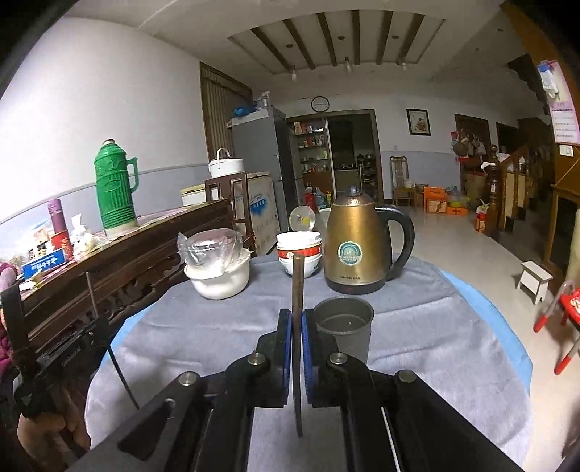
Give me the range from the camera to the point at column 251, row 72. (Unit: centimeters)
Maybe 268.9 cm.
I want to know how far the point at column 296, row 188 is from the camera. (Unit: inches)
137.5 in or so.
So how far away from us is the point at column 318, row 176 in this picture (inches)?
Roughly 171.0 in from the viewpoint.
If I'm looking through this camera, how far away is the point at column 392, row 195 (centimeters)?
Maybe 409.2 cm.
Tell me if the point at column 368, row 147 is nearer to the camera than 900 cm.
yes
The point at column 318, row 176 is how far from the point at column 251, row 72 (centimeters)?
Estimated: 246.7 cm.
